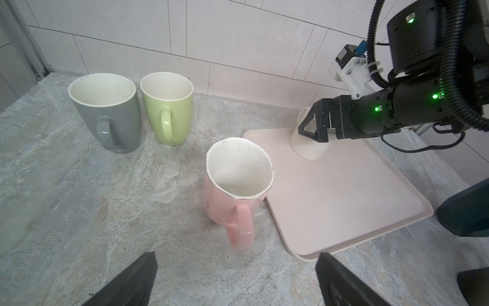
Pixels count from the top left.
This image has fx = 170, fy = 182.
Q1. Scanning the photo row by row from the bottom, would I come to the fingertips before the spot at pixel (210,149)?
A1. Yep.

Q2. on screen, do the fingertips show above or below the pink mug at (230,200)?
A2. The fingertips appear below the pink mug at (230,200) in the image.

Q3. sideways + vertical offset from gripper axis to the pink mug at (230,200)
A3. The gripper should go 8 mm left and 29 mm down.

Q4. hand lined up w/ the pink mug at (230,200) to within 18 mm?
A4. Nope

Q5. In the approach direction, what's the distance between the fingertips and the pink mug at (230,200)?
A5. Estimated 82 mm.

